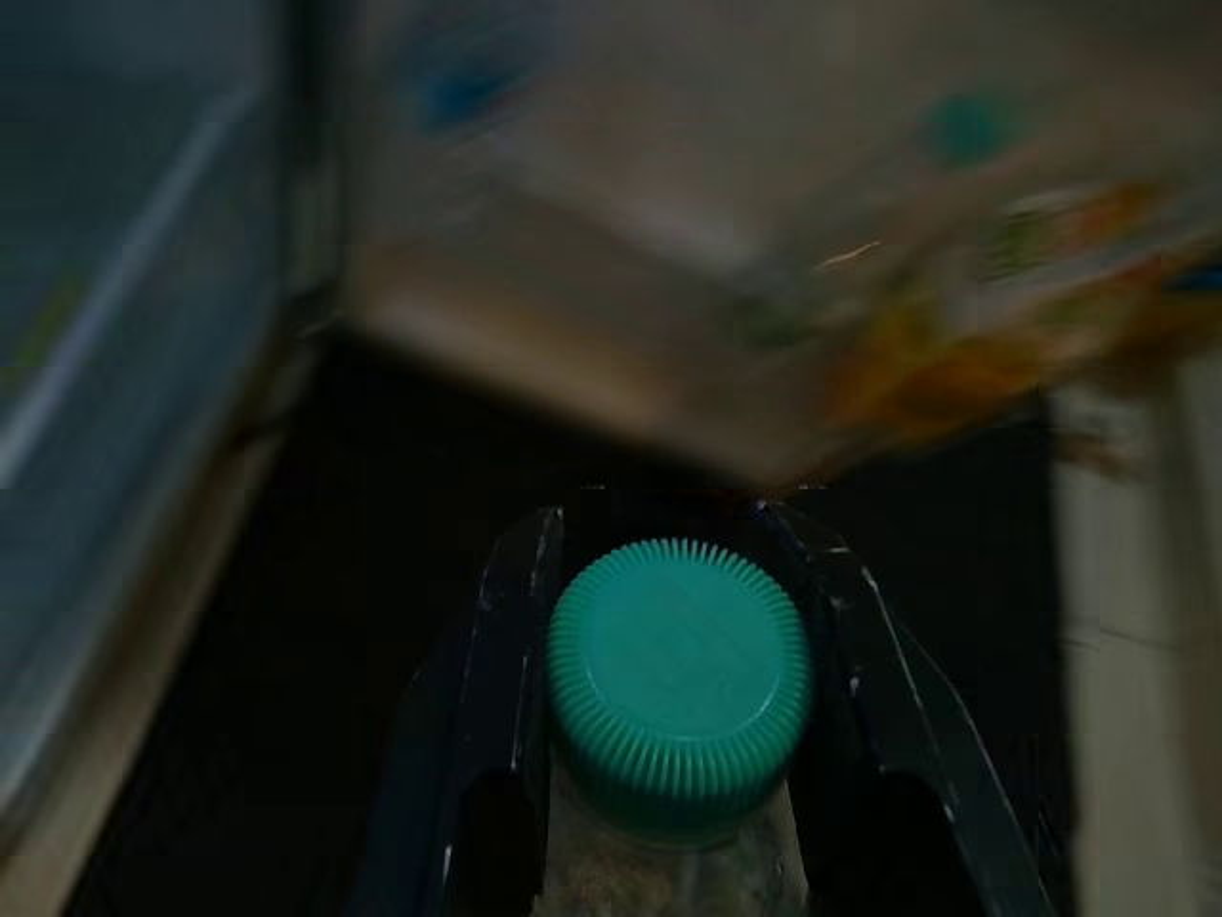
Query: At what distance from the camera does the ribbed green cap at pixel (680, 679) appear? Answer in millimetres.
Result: 76
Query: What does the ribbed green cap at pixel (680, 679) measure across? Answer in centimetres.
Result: 2.6
